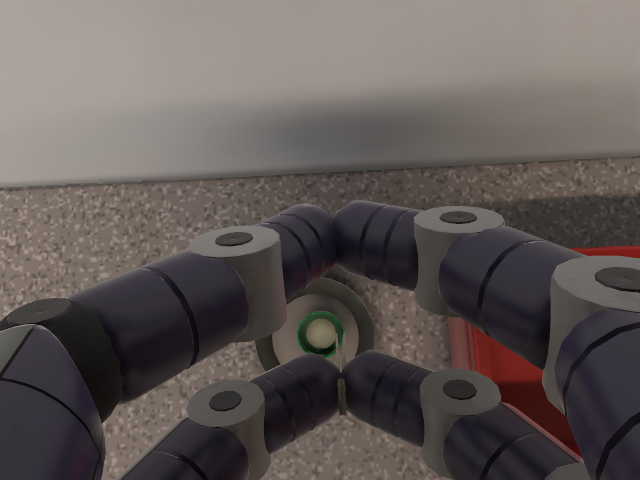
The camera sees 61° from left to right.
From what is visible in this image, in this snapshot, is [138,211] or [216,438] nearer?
[216,438]

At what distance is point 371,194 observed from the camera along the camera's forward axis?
36.2 cm

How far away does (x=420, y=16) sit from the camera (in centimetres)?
20.5

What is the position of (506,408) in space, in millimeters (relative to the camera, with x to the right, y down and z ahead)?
(58, 52, 169)

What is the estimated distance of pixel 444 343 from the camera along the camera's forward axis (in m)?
0.34

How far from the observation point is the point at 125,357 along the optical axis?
0.12 metres

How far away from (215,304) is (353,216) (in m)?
0.06

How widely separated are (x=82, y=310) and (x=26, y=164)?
0.26m

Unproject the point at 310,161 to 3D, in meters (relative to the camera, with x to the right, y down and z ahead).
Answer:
(-0.006, -0.051, 0.352)

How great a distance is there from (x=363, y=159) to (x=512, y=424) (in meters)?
0.22

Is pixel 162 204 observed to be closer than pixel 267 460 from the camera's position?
No

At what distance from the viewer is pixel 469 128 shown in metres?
0.31

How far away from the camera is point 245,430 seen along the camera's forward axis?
0.567 feet

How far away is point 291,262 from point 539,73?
166 mm

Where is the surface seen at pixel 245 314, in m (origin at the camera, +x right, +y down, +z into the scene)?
(-0.019, 0.019, 0.143)

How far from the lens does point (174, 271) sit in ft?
0.44

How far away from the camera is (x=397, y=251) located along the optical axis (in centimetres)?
16.2

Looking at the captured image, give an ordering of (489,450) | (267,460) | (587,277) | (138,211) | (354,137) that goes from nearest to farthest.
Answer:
1. (587,277)
2. (489,450)
3. (267,460)
4. (354,137)
5. (138,211)

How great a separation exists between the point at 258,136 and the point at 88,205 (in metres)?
0.14

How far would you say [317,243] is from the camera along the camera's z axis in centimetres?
17.0

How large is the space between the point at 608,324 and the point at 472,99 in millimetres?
198

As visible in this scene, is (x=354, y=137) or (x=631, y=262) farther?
(x=354, y=137)

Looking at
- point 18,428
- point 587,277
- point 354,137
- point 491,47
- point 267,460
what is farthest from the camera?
point 354,137
